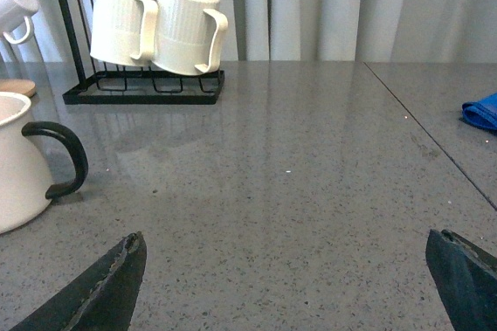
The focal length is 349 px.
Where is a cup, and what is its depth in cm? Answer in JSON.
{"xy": [3, 170], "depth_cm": 24.2}
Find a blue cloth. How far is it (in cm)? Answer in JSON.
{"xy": [496, 108], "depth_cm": 40.4}
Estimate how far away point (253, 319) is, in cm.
20.0
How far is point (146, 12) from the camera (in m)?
0.417
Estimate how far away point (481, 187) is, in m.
0.311
